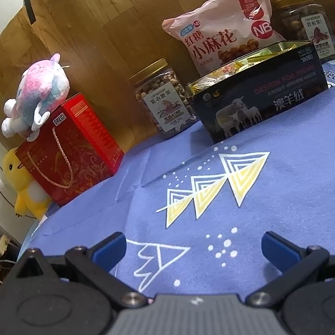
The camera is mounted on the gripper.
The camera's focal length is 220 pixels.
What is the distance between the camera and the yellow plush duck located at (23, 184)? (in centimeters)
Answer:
48.4
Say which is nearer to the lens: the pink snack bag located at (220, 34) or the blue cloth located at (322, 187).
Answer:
blue cloth
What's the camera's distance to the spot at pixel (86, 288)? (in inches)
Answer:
2.4
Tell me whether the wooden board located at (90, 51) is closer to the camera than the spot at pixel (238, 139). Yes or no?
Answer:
No
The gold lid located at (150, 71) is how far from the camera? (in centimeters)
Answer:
40.4
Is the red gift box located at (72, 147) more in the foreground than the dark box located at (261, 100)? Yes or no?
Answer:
No
